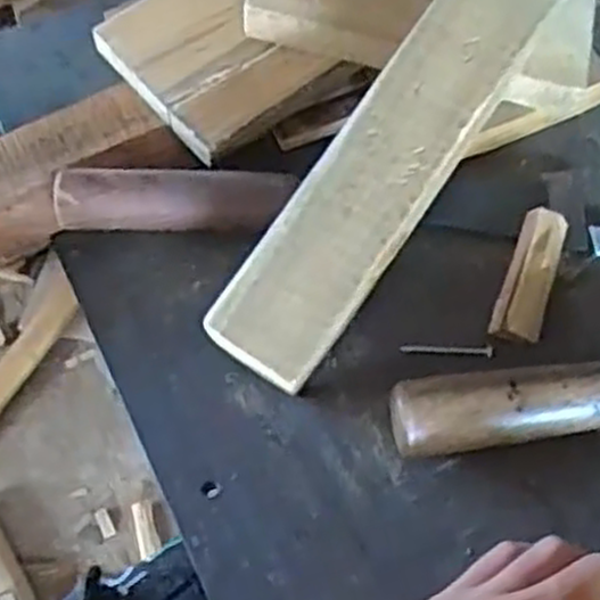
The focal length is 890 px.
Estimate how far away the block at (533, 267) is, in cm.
42.9
